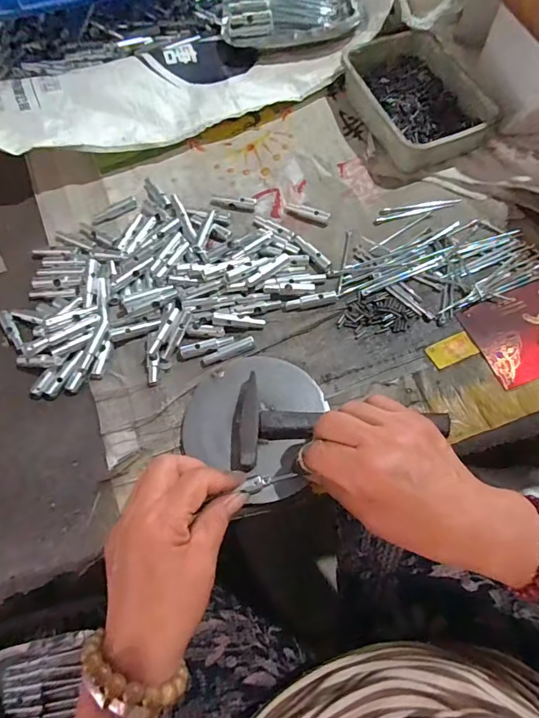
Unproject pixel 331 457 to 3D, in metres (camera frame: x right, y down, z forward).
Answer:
(0.042, 0.067, 0.291)

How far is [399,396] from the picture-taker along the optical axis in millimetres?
382

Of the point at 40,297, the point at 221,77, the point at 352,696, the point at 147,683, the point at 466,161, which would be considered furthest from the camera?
the point at 221,77

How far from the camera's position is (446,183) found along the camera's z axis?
48.4 cm

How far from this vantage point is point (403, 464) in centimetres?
27.1

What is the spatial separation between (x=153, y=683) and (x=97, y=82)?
62.5 cm

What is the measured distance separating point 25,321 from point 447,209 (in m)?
0.458

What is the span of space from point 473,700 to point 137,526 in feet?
0.986

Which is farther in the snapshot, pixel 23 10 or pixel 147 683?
pixel 23 10

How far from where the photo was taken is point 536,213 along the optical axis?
46.4 cm

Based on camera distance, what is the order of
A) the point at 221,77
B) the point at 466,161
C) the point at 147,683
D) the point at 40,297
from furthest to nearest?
the point at 221,77, the point at 466,161, the point at 40,297, the point at 147,683

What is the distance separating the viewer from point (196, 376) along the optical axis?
1.304 ft

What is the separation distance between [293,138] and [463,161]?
0.664 ft

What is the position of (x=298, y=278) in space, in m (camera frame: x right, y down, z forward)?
(0.029, -0.080, 0.431)

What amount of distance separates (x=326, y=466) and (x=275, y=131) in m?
0.420

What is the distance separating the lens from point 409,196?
480mm

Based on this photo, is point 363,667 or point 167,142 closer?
point 363,667

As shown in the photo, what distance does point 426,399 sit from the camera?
380 mm

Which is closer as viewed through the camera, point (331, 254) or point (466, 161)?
point (331, 254)

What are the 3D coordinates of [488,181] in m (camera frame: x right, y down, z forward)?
(0.249, -0.201, 0.487)

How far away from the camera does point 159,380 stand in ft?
1.316

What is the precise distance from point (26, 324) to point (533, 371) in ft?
1.589

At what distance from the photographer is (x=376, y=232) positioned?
457mm
